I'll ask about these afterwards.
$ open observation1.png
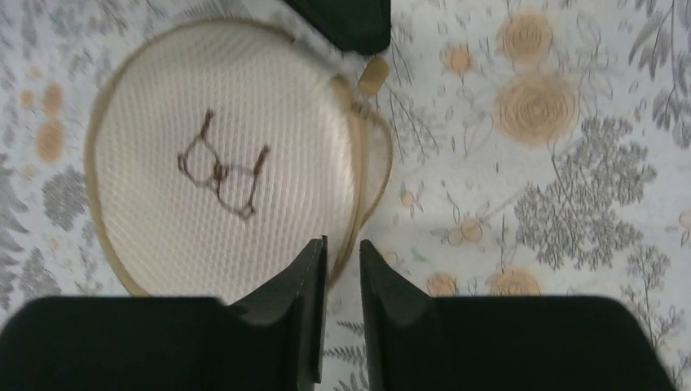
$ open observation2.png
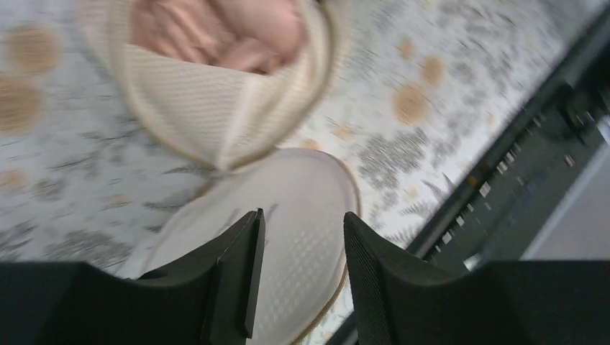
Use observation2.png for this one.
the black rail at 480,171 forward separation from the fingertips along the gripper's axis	151 millimeters
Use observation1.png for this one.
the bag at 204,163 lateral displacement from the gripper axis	70 millimeters left
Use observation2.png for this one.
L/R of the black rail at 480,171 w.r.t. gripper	Right
